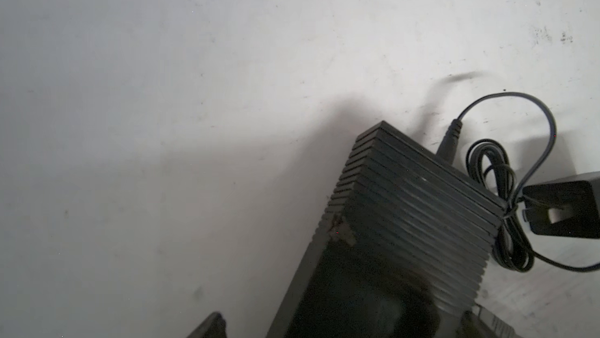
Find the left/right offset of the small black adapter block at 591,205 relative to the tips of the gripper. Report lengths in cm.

right 11.7

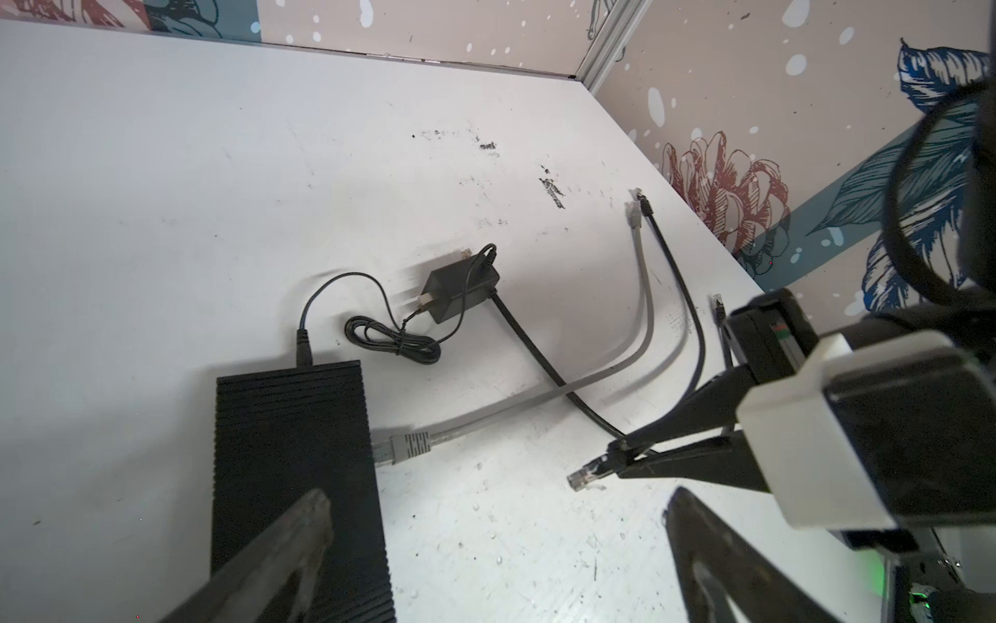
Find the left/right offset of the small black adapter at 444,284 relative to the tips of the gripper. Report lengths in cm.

left 3.2

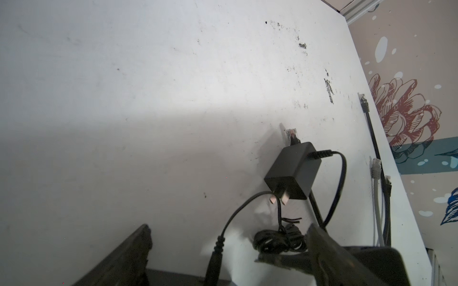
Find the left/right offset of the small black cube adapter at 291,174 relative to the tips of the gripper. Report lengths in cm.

right 5.5

